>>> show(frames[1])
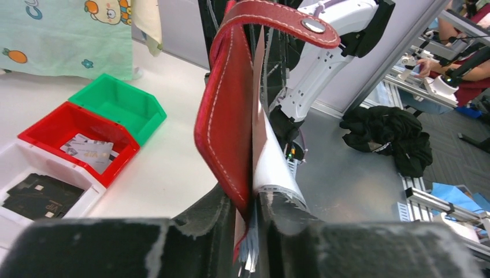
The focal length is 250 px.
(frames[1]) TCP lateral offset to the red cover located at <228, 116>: Left: 0.6 centimeters
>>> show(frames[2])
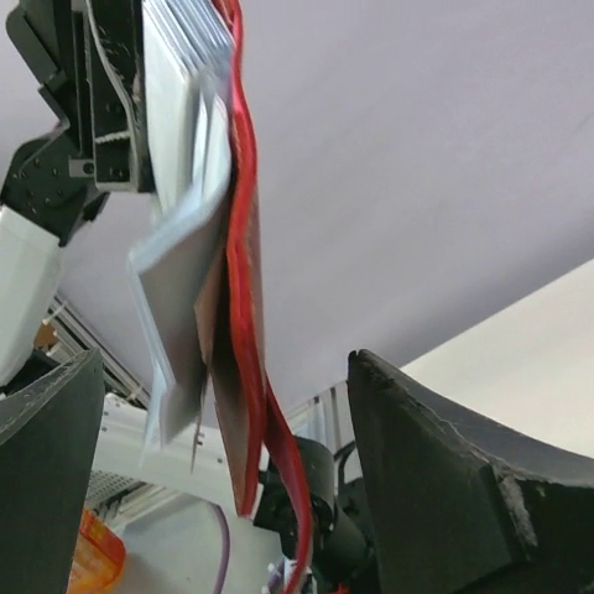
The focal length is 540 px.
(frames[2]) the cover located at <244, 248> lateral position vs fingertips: Right: 0.4 centimeters
